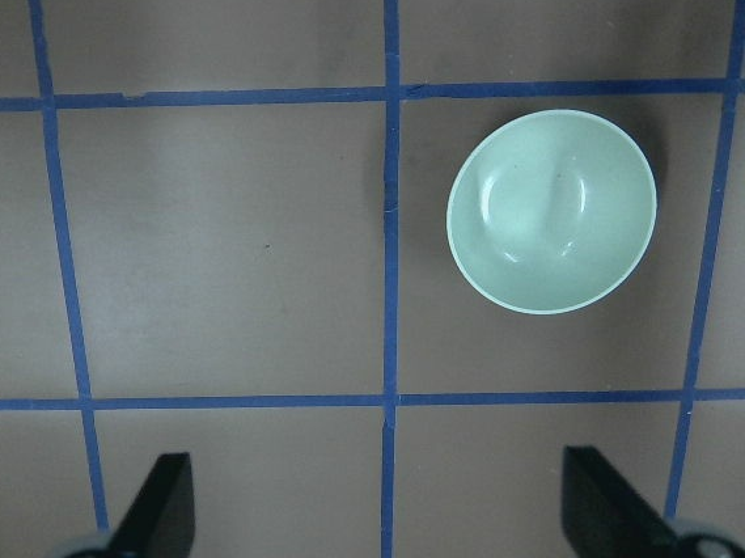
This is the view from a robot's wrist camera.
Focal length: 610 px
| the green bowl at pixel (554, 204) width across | 132 mm |
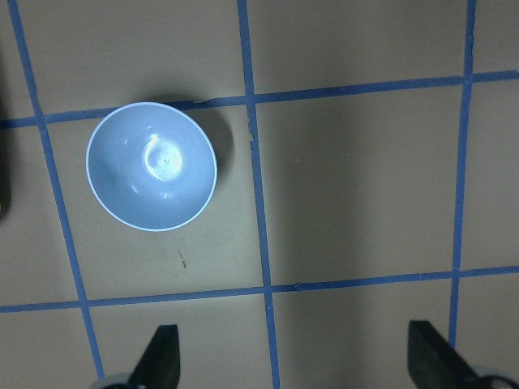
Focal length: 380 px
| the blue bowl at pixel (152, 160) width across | 133 mm |
